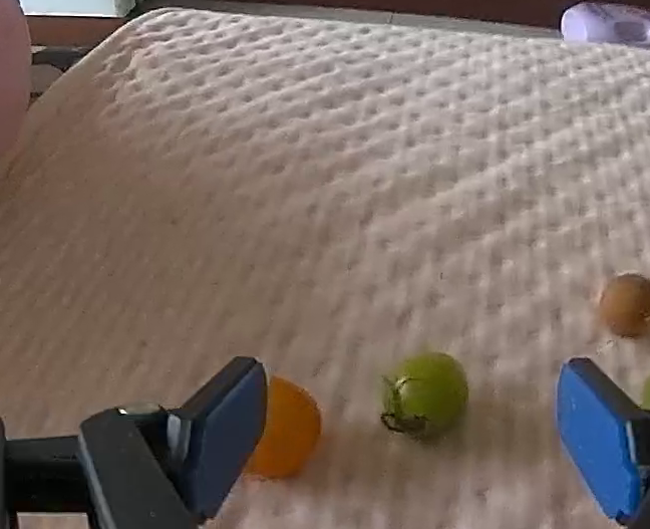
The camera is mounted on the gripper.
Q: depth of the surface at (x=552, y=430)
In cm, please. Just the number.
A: 24.3
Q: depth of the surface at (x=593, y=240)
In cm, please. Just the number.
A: 32.6
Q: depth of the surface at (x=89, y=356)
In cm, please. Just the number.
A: 26.9
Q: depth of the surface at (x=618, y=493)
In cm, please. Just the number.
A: 10.6
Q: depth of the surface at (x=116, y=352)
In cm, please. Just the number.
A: 27.1
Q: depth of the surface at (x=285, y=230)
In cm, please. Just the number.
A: 32.9
